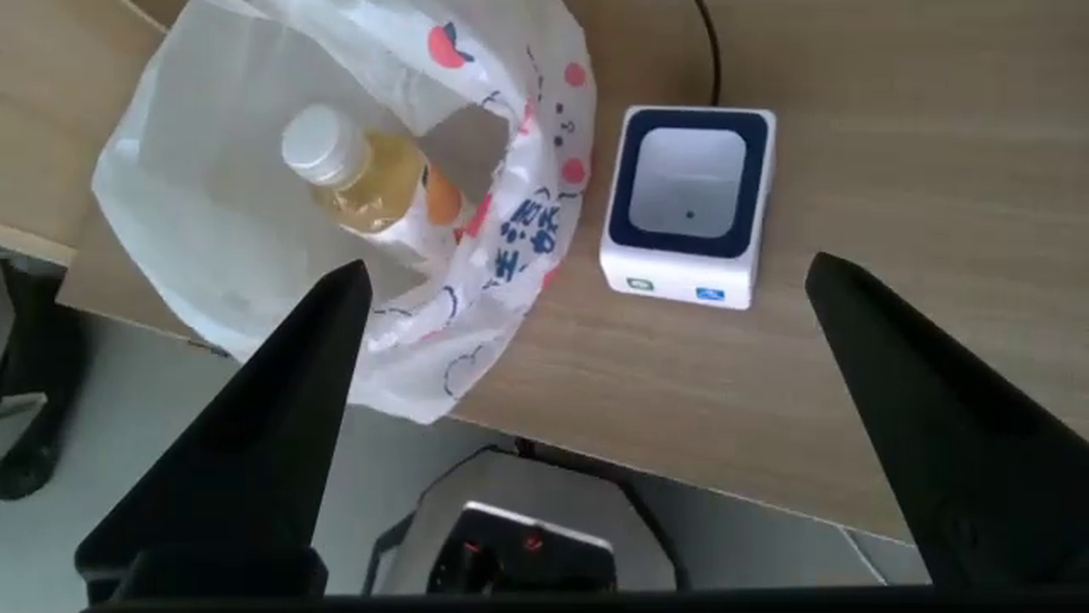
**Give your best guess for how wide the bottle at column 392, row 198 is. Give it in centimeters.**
5.9cm

